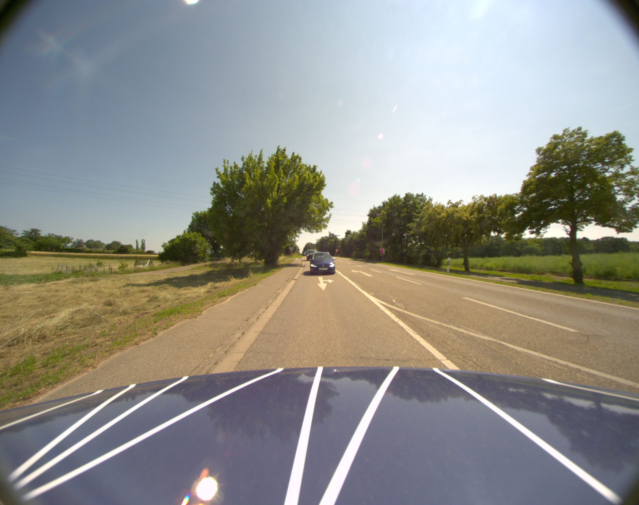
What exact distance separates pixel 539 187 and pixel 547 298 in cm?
833

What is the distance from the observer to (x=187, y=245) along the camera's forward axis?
131 ft

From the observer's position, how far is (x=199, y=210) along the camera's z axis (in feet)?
171

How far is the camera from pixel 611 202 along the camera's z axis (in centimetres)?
1142

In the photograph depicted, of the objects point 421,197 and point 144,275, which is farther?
point 421,197

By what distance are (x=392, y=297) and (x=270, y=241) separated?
20038 mm

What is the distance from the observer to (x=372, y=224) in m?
42.0

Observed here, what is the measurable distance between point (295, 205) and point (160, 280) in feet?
53.8

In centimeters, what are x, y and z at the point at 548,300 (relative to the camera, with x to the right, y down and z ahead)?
(705, 142, 695)

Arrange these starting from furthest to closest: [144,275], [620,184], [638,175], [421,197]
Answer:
[421,197]
[144,275]
[620,184]
[638,175]

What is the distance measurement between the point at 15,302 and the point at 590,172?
30.7 m

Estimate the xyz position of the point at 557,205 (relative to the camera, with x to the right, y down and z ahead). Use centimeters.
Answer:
(1413, -297, 1341)

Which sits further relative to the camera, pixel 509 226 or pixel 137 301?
pixel 509 226

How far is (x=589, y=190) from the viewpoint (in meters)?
11.8

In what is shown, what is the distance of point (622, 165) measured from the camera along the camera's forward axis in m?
10.5

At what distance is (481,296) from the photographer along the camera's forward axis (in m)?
7.86

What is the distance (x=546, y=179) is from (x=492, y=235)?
11326 mm

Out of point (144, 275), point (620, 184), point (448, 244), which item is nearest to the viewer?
point (620, 184)

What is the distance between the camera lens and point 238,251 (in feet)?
90.5

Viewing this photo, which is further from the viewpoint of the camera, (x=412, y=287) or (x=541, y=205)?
(x=541, y=205)

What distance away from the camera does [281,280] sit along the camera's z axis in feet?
43.0

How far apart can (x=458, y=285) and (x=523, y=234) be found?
22.2 ft

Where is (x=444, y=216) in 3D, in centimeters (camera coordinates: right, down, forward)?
(1123, -349, 2033)
